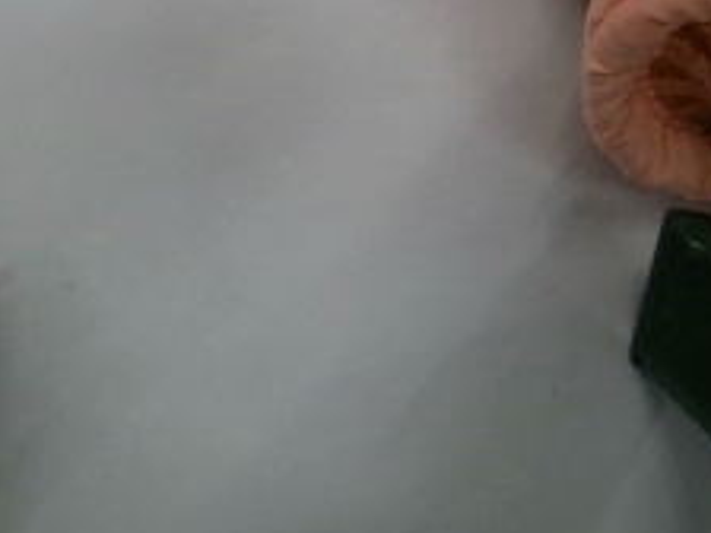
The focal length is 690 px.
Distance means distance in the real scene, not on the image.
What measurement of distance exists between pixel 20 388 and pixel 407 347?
0.05 meters

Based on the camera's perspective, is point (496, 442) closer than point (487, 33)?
Yes

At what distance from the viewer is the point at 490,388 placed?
97mm

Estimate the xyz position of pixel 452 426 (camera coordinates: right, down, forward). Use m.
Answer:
(0.012, 0.021, 0.094)

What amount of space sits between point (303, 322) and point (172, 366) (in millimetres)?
19

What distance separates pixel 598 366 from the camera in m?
0.10

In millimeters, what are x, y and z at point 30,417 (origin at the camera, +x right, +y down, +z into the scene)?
(-42, 20, 85)

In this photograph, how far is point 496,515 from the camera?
9.1cm

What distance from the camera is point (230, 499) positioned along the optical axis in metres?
0.09

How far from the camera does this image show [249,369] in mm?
92

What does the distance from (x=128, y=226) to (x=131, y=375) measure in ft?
0.07

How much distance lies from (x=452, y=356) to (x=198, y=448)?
0.120ft

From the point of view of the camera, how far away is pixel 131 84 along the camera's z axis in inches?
4.17

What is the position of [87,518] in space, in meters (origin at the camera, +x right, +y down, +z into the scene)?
(-0.033, 0.031, 0.082)

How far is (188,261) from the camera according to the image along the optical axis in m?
0.10

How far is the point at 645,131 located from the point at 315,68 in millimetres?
50

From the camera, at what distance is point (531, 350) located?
0.10m

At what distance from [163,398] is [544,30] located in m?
0.09

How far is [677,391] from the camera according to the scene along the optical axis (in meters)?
0.09

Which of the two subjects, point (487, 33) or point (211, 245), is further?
point (487, 33)

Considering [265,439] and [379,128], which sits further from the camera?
[379,128]
